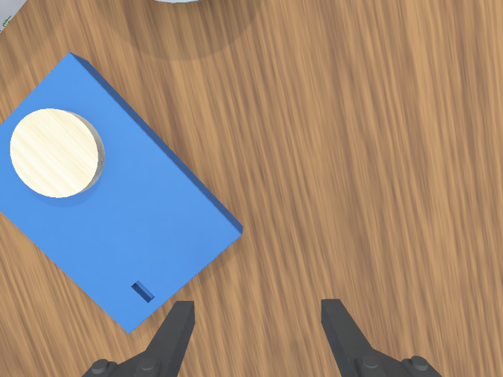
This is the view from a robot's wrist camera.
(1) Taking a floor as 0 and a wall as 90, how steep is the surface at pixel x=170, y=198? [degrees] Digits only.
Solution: 0
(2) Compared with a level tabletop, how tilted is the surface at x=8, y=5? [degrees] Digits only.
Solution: 90
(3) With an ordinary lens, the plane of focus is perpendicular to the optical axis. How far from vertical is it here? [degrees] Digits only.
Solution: 81
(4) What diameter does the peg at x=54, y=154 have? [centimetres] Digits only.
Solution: 5
